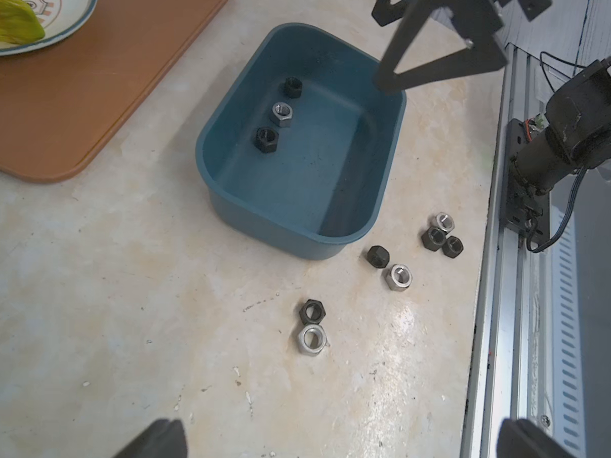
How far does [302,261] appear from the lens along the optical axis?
0.329m

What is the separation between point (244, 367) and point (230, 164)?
0.605 ft

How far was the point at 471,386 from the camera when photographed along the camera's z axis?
1.050 ft

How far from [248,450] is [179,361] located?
80 millimetres

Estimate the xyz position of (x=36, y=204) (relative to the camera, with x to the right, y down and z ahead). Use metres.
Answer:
(-0.217, -0.018, 0.295)

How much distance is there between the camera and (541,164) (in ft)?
1.355

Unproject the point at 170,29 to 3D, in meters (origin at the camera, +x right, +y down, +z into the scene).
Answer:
(-0.155, -0.216, 0.413)

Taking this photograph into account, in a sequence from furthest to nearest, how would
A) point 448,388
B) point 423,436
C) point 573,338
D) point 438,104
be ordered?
point 438,104 > point 573,338 > point 448,388 > point 423,436

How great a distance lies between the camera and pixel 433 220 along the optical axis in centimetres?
38.3

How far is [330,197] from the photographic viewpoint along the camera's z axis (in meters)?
0.369

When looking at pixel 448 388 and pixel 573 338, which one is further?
pixel 573 338

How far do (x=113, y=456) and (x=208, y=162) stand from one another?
214mm

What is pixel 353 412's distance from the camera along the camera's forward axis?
11.06 inches

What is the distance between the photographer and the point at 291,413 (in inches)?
10.63

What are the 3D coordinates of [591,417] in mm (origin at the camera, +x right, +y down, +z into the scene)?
(298, 183, 328)

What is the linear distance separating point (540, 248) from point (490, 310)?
111mm

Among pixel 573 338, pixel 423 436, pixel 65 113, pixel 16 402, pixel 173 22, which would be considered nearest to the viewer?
pixel 16 402

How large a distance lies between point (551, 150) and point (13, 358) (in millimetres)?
555

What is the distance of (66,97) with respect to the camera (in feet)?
1.118

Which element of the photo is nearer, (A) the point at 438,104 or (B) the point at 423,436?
(B) the point at 423,436

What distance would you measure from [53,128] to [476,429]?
0.458 metres

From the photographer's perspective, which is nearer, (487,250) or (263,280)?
(263,280)

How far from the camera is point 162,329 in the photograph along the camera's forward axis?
27.6 cm
